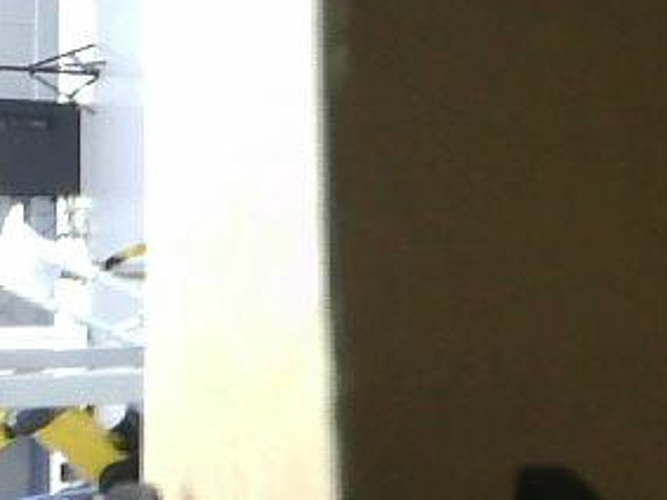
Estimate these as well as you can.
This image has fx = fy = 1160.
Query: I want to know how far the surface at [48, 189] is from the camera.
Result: 5198 millimetres
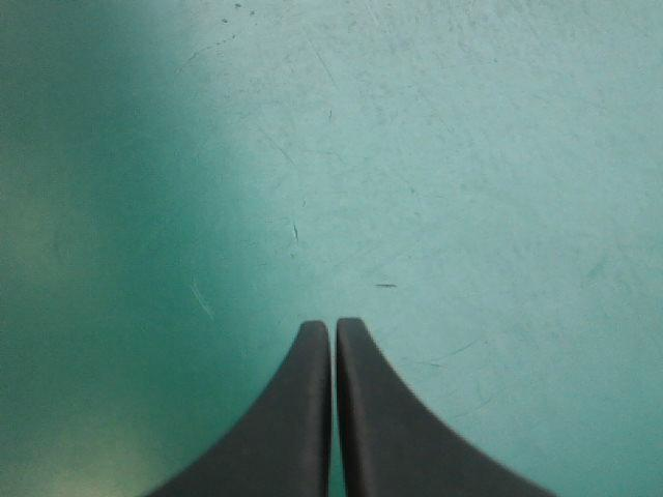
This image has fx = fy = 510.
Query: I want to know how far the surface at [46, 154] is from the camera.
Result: 263 millimetres
